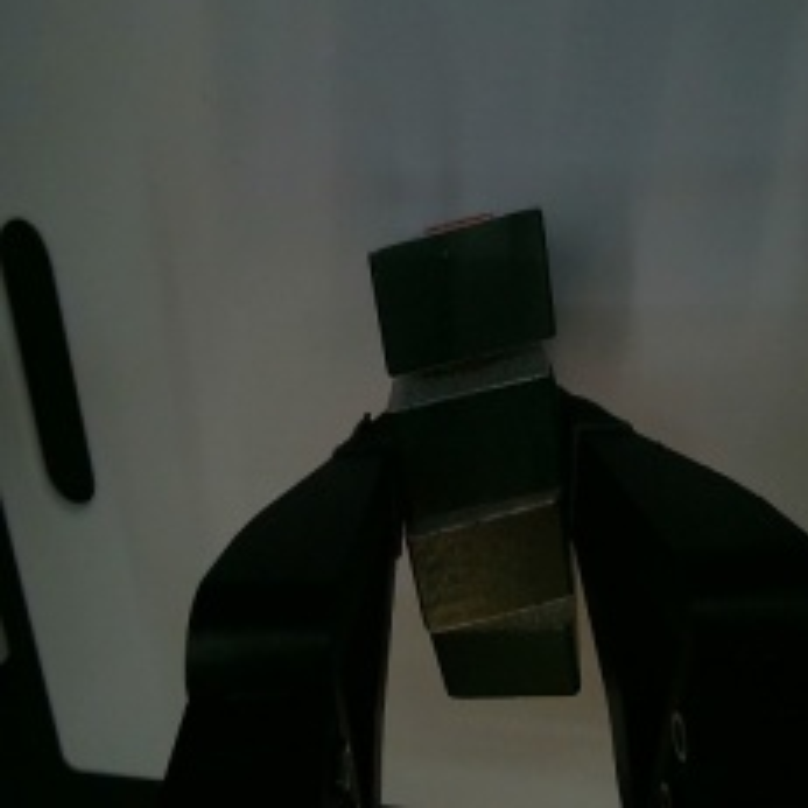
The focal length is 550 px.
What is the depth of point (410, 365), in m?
0.110
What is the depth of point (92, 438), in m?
0.186
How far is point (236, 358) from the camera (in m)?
0.170
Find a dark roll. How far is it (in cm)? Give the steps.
Position in the image: (466, 330)
Edges: (378, 314), (546, 277)
Span in pixels = sqrt((546 - 378)**2 + (314 - 277)**2) = 172 px
Actual span ~ 3.3 cm
Depth = focal length * actual span / span in pixels = 550 * 3.3 / 172 = 10.6 cm
